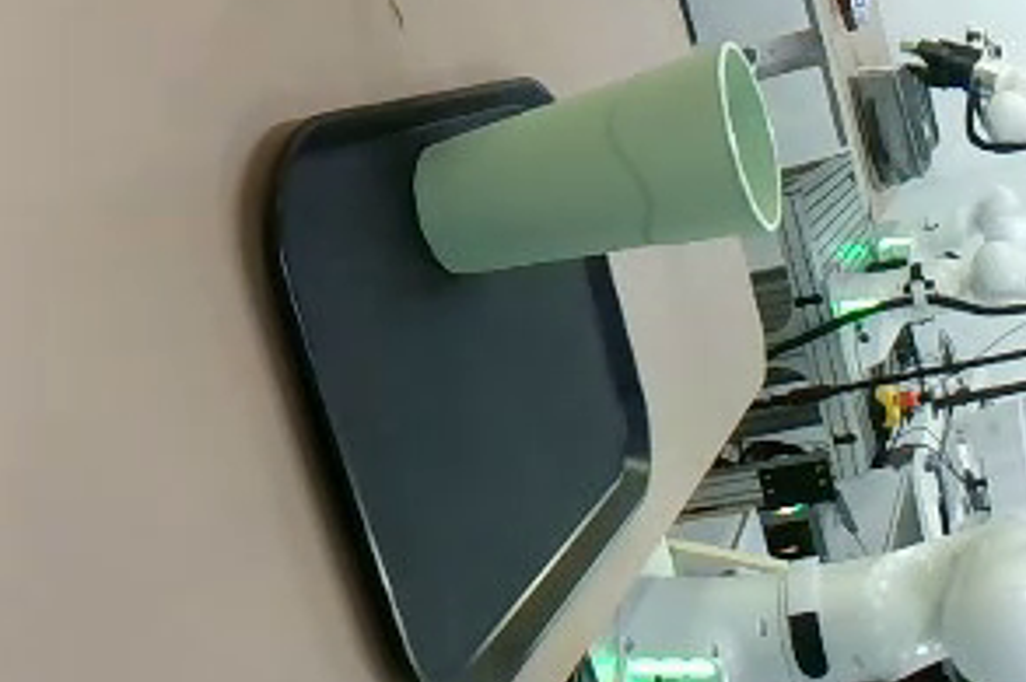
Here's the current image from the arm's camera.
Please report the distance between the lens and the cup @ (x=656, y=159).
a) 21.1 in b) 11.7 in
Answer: a
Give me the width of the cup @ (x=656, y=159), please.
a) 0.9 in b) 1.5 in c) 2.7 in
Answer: c
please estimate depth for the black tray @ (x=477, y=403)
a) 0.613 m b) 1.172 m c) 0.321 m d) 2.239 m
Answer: a
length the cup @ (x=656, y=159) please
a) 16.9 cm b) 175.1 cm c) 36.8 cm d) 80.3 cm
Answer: a
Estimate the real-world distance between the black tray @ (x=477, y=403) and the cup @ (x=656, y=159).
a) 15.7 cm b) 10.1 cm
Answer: a
